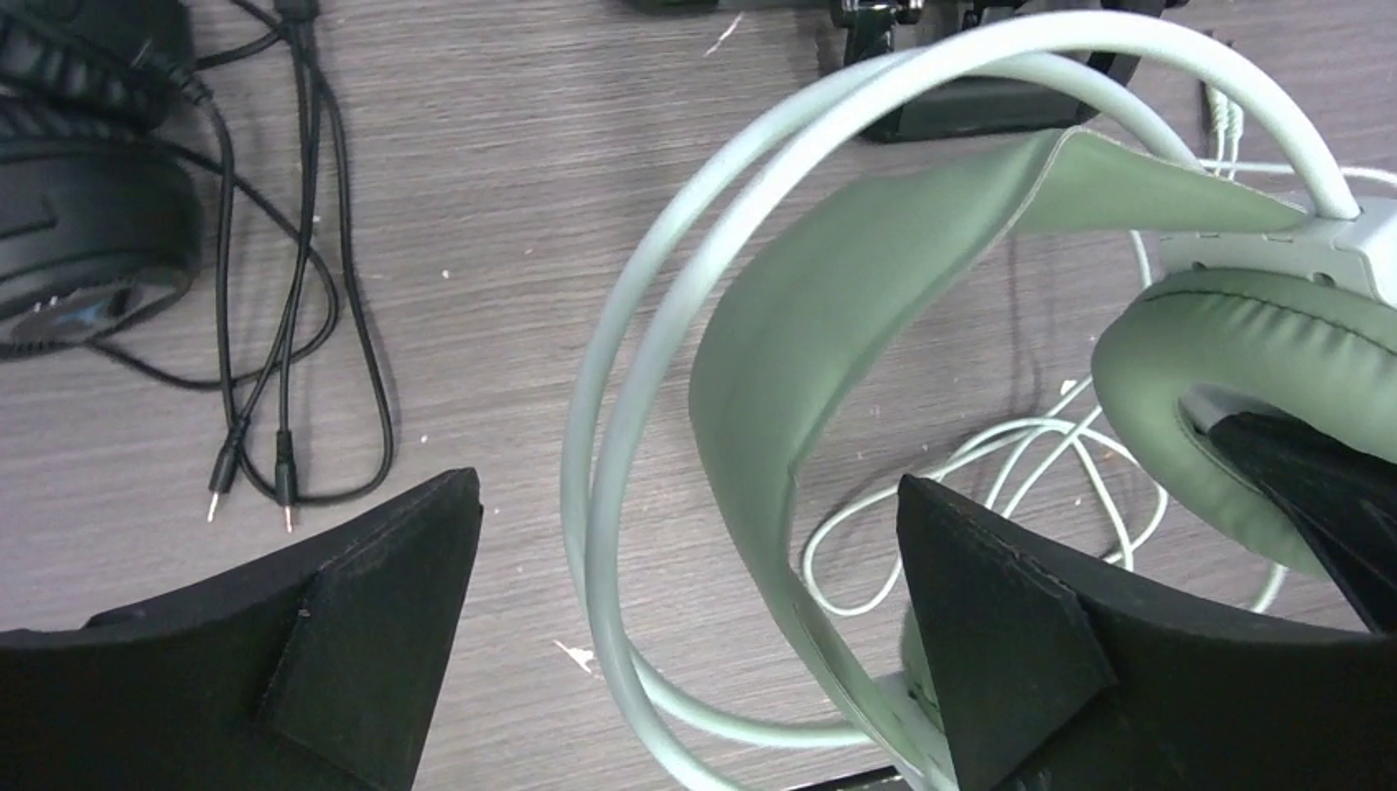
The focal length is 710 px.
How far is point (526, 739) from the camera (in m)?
0.347
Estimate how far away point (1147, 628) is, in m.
0.067
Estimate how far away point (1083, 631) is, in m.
0.077
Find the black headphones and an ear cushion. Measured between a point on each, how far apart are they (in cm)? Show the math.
Black headphones: pixel (99, 201), depth ≈ 21.4 cm
Ear cushion: pixel (50, 70), depth ≈ 20.6 cm
Gap across the image ≈ 3.7 cm
Depth gap = 21.4 - 20.6 = 0.8 cm
Straight-line distance = √(gap across the image² + depth gap²) = √(3.7² + 0.8²) = 3.8 cm
